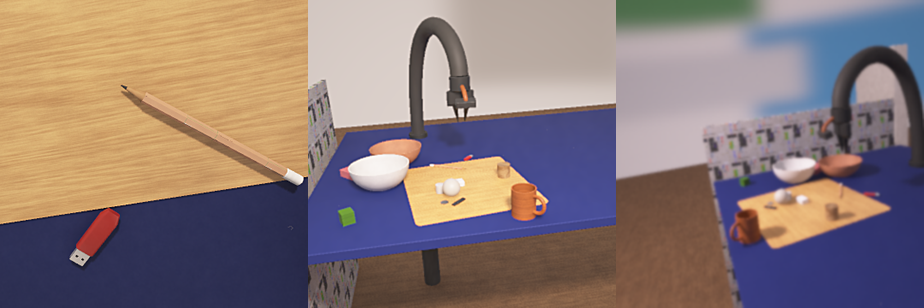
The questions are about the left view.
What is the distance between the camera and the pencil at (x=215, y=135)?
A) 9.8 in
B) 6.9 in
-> A
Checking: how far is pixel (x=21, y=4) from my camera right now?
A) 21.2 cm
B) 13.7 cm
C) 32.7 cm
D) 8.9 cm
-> A
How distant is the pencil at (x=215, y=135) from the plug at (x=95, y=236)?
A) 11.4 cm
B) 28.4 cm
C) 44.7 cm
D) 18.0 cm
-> A
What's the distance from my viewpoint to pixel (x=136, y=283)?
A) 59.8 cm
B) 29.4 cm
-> B
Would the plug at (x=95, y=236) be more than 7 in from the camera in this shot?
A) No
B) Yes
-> B
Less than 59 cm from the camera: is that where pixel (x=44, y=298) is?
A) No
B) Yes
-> B
